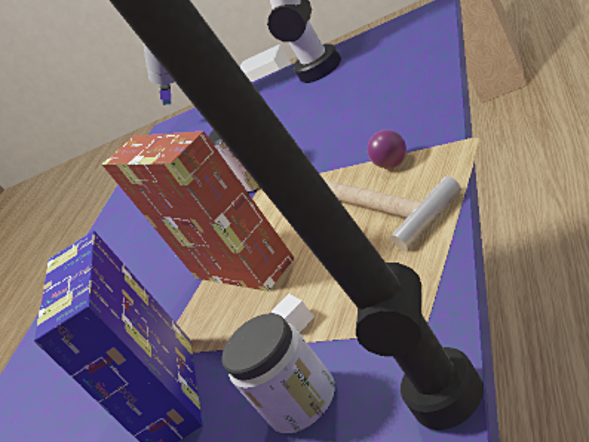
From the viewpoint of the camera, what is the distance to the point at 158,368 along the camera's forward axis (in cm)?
80.9

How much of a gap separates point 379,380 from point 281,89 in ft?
2.964

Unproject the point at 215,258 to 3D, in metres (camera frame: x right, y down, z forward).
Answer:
(-0.105, 0.050, 0.991)

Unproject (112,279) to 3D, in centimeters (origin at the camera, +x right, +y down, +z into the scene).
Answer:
(-20.4, 6.5, 84.0)

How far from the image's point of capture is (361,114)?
1229mm

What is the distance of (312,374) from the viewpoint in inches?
28.63

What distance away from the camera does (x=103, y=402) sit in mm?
790

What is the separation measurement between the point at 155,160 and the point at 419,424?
0.445 meters

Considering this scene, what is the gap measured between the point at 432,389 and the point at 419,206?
0.975 feet

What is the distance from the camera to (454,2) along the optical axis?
1.401 meters

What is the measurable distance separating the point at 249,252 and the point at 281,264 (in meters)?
0.056

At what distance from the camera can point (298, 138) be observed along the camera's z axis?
1.286 meters

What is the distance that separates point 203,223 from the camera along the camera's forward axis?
3.044 feet

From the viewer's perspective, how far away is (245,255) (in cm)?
93.8

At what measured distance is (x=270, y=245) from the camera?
0.964 m

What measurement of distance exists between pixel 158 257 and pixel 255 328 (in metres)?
0.514

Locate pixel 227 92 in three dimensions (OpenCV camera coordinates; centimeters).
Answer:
(-4.5, -8.6, 48.8)
